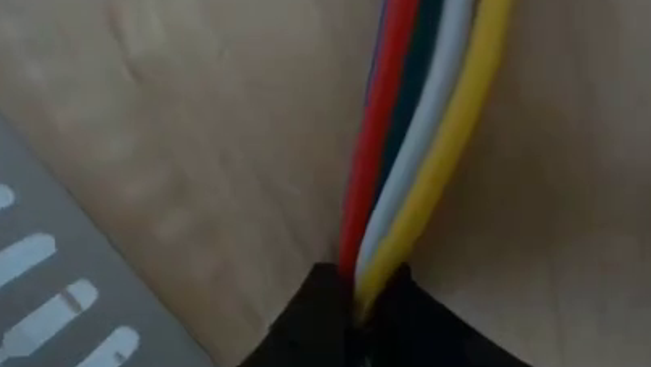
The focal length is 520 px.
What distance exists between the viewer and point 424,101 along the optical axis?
8.3cm

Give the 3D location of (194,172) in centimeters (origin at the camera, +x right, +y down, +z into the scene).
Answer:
(-2.7, -0.2, 10.6)

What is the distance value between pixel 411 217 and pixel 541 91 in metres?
0.03

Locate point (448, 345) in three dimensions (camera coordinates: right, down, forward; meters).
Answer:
(0.016, 0.022, 0.070)

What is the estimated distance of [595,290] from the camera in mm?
90

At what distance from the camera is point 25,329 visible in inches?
3.75

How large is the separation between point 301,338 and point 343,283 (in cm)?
2.4

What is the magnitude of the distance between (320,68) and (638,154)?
0.05m

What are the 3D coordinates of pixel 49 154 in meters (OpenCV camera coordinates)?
(-0.062, -0.007, 0.116)

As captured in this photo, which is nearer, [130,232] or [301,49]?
[301,49]

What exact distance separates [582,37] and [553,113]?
0.039 feet

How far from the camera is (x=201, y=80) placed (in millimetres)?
98

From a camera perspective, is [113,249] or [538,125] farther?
[113,249]

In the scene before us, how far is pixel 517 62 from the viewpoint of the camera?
0.08 meters

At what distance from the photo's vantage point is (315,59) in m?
0.09

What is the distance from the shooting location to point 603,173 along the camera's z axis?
0.275ft

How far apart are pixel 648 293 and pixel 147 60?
3.90 inches

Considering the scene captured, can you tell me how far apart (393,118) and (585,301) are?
47mm

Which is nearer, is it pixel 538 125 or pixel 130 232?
pixel 538 125

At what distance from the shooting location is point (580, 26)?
0.255 ft

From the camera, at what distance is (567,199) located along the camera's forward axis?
0.09m
